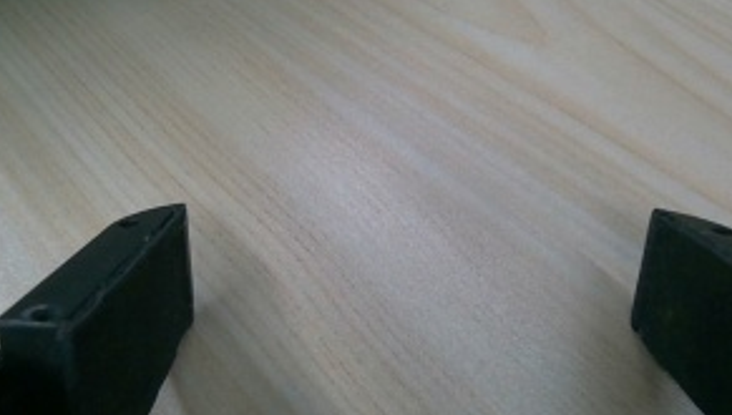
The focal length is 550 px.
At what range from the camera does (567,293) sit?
0.346ft

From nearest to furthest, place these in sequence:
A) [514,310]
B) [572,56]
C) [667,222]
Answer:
[667,222] → [514,310] → [572,56]

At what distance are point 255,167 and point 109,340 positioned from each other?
0.062 metres

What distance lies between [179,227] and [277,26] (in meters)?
0.074

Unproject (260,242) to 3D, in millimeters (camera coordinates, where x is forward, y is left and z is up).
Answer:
(110, 21, -7)

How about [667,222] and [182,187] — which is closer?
[667,222]

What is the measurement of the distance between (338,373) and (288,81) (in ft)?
0.223

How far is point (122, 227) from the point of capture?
7.5 centimetres

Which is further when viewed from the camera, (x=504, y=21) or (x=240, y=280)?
(x=504, y=21)

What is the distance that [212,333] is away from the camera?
101 millimetres

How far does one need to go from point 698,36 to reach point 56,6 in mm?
164

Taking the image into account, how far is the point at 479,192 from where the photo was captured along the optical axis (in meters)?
0.115

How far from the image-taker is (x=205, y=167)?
117 millimetres

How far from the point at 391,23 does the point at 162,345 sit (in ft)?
0.316

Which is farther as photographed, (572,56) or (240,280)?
(572,56)

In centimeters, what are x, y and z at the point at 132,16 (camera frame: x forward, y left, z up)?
(13.8, 6.0, 4.9)

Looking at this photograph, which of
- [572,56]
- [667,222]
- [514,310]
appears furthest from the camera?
[572,56]

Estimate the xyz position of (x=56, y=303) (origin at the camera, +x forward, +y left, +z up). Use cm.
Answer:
(5.5, 3.2, -1.0)

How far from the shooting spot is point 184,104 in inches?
4.92

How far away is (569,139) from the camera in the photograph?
122 millimetres

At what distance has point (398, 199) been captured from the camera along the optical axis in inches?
4.50

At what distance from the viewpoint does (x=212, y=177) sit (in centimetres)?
11.6

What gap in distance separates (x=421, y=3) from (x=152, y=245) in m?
0.100
